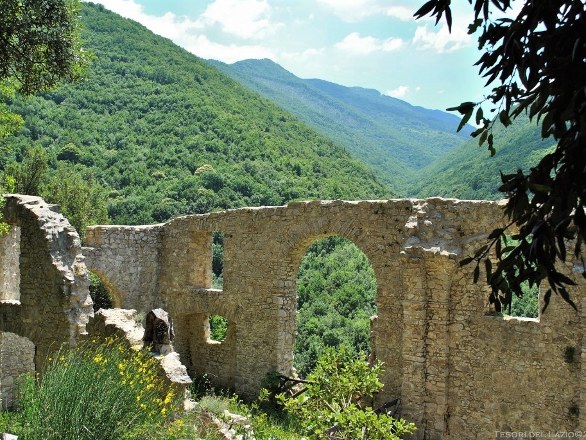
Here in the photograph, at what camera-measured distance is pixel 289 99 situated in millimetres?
58128

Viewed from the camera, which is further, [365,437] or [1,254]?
[1,254]

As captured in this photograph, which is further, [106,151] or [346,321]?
[106,151]

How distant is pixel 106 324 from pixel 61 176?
16397mm

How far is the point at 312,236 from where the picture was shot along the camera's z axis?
1188 cm

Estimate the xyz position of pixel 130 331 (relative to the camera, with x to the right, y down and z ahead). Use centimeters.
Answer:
(-255, 174, 850)

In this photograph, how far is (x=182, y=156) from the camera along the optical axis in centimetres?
3190

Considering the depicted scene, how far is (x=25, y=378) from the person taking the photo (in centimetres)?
757

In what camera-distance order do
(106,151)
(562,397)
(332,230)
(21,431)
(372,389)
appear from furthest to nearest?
(106,151), (332,230), (562,397), (372,389), (21,431)

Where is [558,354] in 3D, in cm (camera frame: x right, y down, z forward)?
(432, 220, 898)

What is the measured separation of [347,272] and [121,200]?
1248cm

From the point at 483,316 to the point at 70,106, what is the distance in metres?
31.9

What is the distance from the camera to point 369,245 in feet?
35.8

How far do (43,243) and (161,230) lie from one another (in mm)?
5442

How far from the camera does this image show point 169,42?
45948 millimetres

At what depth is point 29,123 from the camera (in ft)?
103

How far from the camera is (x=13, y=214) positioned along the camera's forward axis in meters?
9.82

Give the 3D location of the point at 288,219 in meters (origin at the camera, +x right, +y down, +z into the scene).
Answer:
(-0.10, -0.01, 12.01)

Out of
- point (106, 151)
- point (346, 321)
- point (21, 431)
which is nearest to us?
point (21, 431)

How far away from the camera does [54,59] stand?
815cm

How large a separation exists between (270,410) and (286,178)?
67.3ft

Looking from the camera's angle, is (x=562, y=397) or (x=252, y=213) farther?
(x=252, y=213)

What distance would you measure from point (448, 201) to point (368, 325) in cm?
1021
